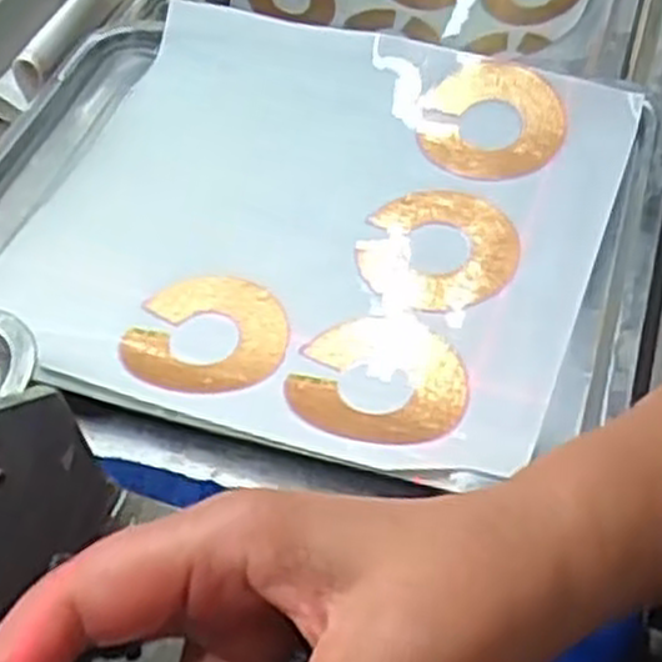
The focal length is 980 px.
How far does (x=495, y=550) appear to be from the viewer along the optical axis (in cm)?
23.1

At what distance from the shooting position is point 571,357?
1.533 ft

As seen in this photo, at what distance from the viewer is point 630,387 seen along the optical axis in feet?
1.44

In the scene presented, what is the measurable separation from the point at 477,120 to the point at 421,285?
0.13m

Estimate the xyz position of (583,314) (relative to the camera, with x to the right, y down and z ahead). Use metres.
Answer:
(0.121, -0.009, 0.478)

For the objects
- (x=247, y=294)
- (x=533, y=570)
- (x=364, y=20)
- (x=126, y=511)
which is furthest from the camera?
(x=364, y=20)

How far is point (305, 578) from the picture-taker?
0.22 meters

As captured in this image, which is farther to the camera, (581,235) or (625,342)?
(581,235)

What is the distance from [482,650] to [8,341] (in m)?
0.29

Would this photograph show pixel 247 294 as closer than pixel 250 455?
No

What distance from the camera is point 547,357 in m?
0.47

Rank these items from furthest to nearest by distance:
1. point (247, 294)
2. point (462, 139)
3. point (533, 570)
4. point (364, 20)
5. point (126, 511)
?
point (364, 20) > point (462, 139) > point (247, 294) > point (126, 511) > point (533, 570)

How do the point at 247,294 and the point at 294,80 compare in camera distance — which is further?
the point at 294,80

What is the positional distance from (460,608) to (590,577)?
0.05 m

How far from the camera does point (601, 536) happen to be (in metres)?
0.25

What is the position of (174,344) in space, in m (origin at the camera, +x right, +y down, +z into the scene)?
(-0.078, 0.006, 0.489)

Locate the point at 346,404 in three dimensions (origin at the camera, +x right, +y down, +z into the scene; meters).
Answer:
(0.007, 0.033, 0.462)

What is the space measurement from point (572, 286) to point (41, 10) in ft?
1.36

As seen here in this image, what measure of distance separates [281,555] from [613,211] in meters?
0.36

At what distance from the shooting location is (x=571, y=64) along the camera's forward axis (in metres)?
0.59

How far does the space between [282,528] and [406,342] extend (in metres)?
0.27

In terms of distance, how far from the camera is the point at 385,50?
59.8 cm

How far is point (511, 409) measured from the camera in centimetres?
45.3
